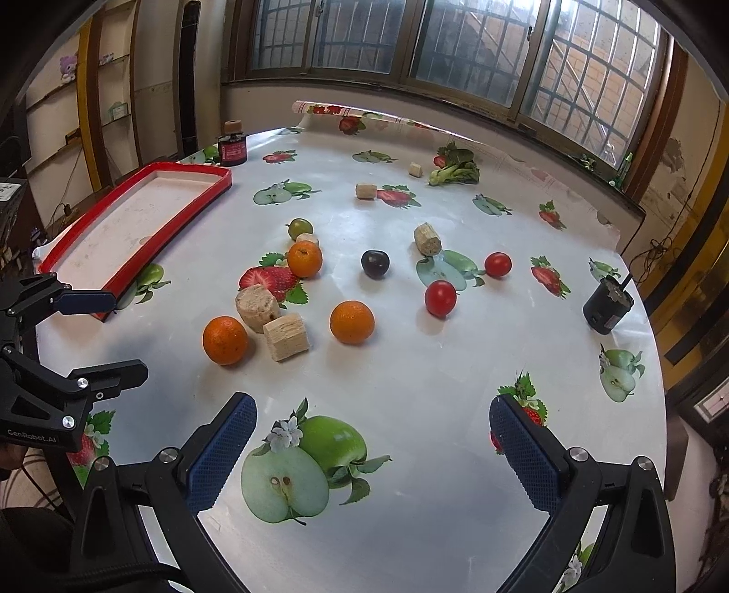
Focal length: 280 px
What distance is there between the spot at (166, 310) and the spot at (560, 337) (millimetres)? Approximately 427 millimetres.
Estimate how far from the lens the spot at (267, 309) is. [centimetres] Approximately 20.9 centimetres.
